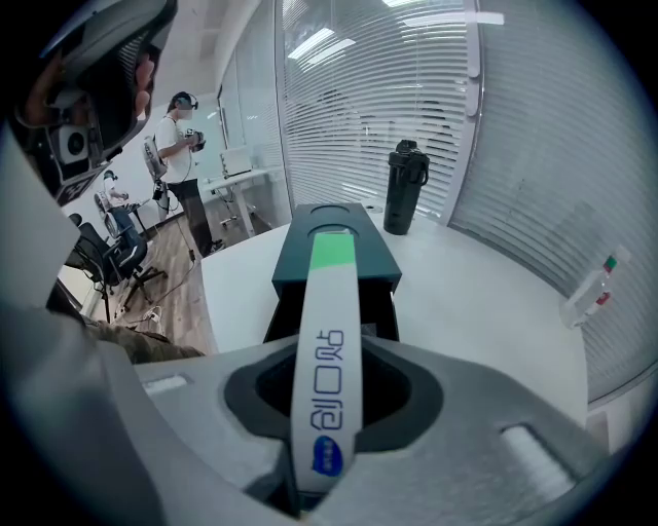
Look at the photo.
**In the actual world, point (460, 288) is how far from the small package at pixel (332, 277)?**
26.6 centimetres

**If you measured from the camera, would point (255, 279) or point (390, 144) be closer?**
Point (255, 279)

**Of point (295, 256) and the black bottle, which has the smaller depth?**
Point (295, 256)

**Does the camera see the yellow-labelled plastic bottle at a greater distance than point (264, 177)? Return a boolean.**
I can't tell, because I don't see any yellow-labelled plastic bottle.

